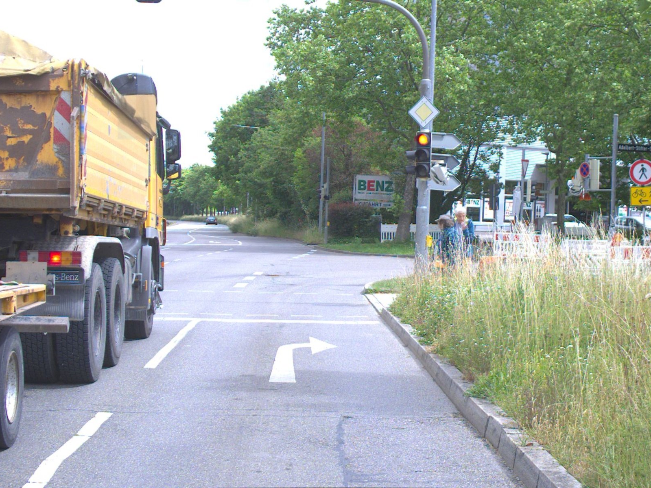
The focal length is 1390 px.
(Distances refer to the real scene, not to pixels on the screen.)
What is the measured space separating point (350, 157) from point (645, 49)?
2708 centimetres

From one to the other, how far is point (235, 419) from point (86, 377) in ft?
6.86

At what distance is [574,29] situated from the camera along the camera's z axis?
5379cm

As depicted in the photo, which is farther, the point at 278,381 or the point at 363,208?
the point at 363,208

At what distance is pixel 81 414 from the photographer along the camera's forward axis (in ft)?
35.1

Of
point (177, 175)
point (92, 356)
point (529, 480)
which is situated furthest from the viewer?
point (177, 175)

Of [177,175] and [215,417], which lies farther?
[177,175]

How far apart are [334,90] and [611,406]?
170ft

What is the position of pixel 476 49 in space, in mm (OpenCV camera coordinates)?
(6315, -8066, 58185)

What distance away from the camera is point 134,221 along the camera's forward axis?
559 inches

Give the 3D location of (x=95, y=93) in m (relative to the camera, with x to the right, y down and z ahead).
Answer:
(-1.86, -1.21, 11.28)

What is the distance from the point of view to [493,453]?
30.0 ft

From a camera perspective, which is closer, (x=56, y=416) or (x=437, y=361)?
(x=56, y=416)

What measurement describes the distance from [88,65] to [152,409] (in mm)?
2777

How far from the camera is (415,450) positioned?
30.2 feet

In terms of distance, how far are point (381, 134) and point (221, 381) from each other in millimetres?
63835

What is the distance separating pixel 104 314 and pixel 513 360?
365 cm

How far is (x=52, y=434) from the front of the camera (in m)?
9.64

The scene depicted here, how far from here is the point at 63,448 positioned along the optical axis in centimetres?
896

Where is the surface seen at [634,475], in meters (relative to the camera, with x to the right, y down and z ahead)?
(1.47, 1.09, 6.62)

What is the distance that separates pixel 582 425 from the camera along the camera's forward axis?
8744 mm

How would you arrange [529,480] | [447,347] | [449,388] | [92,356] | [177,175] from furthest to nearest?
[177,175], [447,347], [449,388], [92,356], [529,480]

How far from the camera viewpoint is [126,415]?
35.4 feet
